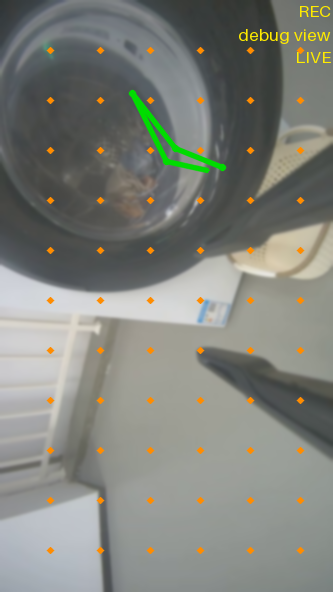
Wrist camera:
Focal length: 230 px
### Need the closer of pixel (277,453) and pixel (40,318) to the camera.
pixel (277,453)

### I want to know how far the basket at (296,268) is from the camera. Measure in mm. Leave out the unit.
394

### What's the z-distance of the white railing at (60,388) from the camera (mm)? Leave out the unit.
1208

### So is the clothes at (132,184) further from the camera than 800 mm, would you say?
no

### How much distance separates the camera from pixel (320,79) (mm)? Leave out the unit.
522

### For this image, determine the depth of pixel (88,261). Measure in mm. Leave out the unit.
398

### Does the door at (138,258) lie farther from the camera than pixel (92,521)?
no

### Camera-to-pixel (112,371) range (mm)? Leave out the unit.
1283

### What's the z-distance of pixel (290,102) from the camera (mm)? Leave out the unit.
587

